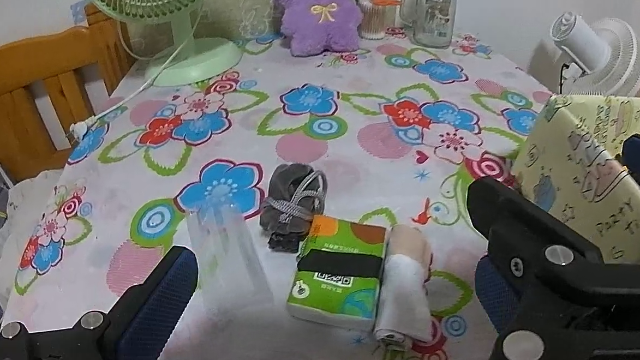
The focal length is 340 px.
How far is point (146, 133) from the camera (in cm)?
37.1
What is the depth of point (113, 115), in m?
0.407
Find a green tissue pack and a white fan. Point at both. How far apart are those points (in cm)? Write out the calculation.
Green tissue pack: at (341, 256), depth ~ 21.1 cm
White fan: at (608, 52), depth ~ 61.0 cm
Gap across the image ~ 75.9 cm
Depth gap = 61.0 - 21.1 = 39.9 cm
Straight-line distance = sqrt(gap across the image**2 + depth gap**2) = sqrt(75.9**2 + 39.9**2) = 85.7 cm
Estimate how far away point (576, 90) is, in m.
0.694
